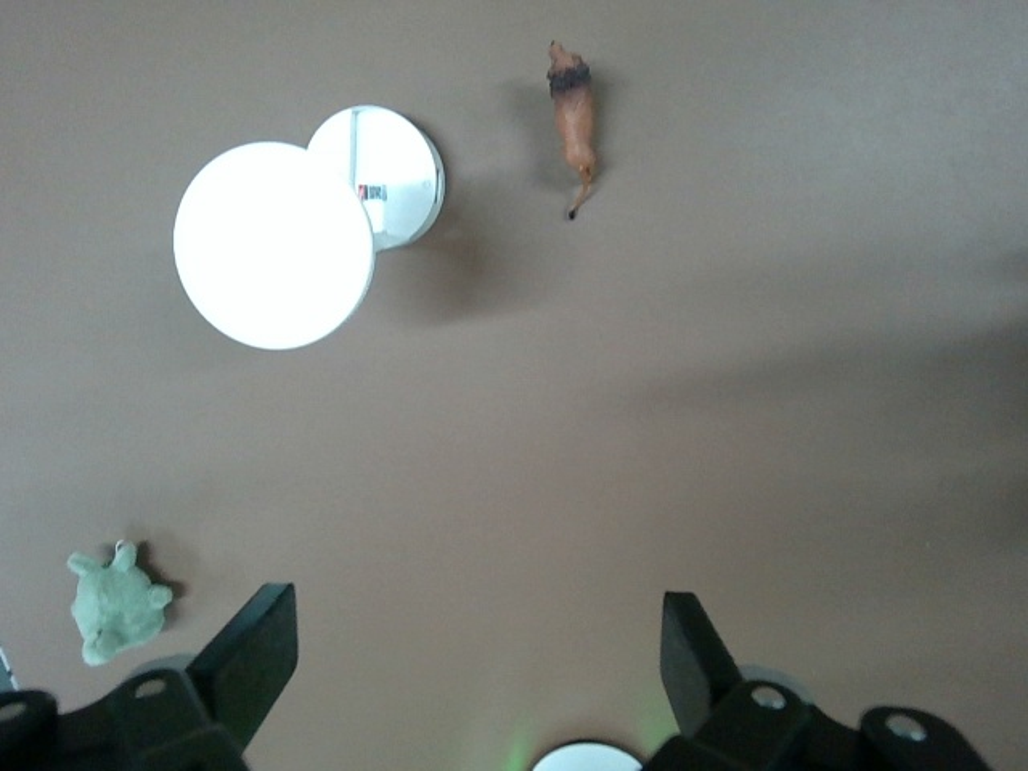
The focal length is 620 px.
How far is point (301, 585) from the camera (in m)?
0.667
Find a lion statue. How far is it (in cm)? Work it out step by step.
Pixel: (574, 130)
Edge pixels: (565, 50), (584, 200)
Apparent size = √((584 - 565)² + (200 - 50)²) = 151 px
Actual size ≈ 12.0 cm
Distance from the camera = focal length × actual size / apparent size = 620 × 12.0 / 151 = 49.3 cm
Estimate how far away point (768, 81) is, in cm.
51.7
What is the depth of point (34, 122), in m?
0.570
